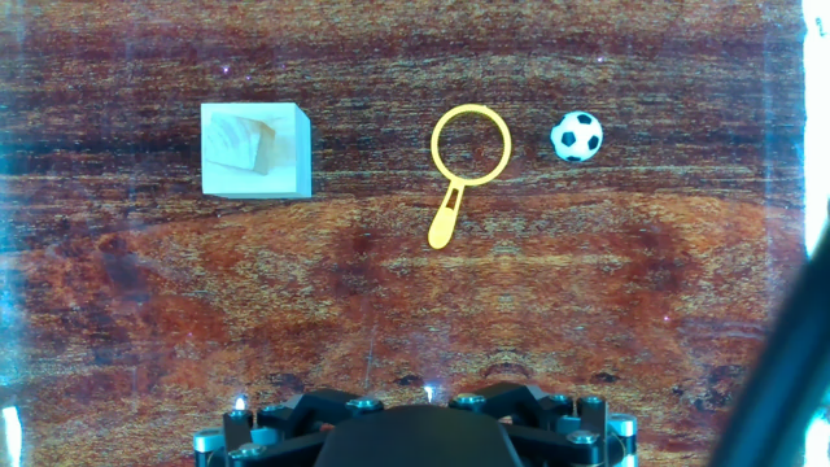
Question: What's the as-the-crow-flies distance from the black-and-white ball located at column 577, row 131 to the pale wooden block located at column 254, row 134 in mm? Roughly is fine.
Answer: 210 mm

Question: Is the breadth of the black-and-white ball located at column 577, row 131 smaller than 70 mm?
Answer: yes

